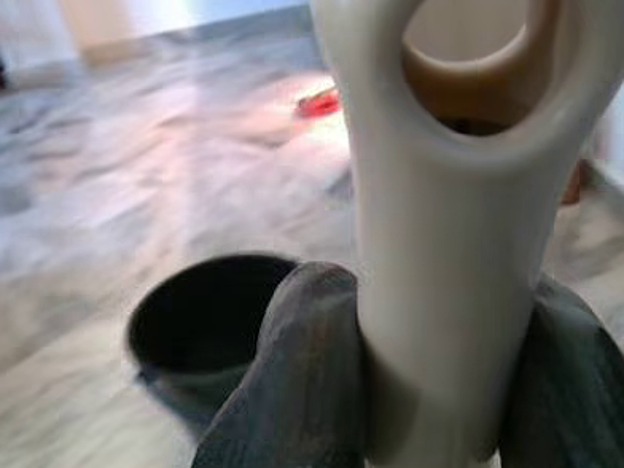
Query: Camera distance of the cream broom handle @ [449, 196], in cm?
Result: Roughly 6.0cm
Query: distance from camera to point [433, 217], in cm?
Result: Roughly 6.2cm
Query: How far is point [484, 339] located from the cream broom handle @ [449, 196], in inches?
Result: Roughly 0.8in
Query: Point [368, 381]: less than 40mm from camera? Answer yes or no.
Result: No
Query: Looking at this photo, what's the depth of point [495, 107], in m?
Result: Roughly 0.067m
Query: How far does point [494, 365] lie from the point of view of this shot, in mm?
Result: Roughly 73mm
